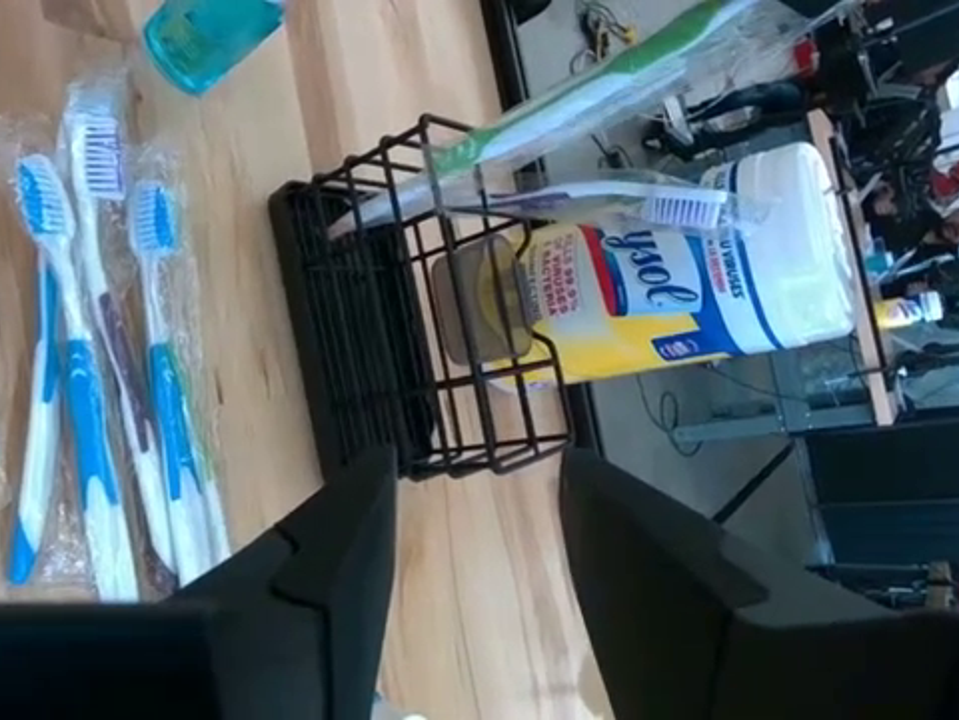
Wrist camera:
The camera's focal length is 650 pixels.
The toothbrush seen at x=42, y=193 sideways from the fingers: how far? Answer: left 5.5 in
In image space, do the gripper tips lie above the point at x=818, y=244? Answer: no
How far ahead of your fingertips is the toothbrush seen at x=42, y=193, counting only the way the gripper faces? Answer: ~5.1 in
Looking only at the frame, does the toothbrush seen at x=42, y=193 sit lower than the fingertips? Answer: no
